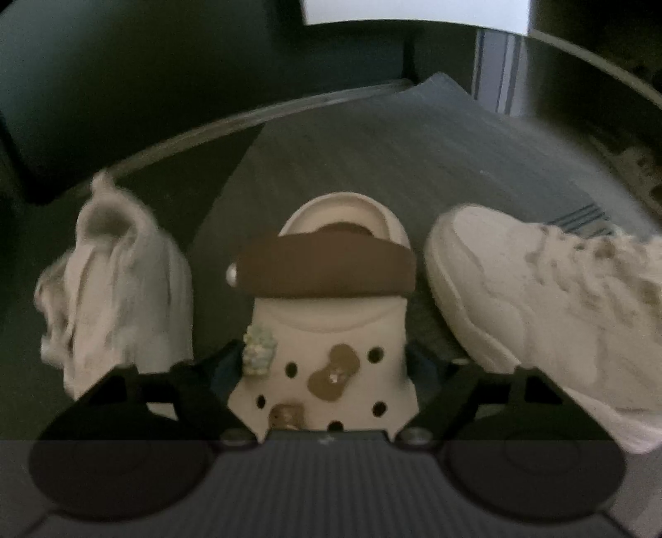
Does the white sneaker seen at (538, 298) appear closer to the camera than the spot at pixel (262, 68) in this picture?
Yes.
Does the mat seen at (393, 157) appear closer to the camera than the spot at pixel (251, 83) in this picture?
Yes.
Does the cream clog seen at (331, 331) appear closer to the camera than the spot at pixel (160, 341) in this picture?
Yes.
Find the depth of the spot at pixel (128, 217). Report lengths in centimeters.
Roughly 16.8 cm from the viewpoint.
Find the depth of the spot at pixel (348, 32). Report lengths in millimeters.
427 mm or so.
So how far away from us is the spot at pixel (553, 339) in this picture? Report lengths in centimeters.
It's 13.4 cm away.
